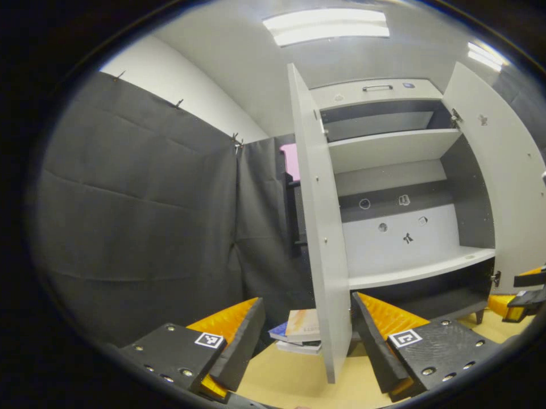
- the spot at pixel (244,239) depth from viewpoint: 46.2in.
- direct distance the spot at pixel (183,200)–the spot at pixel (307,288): 35.3in.
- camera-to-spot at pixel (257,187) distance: 47.3in.
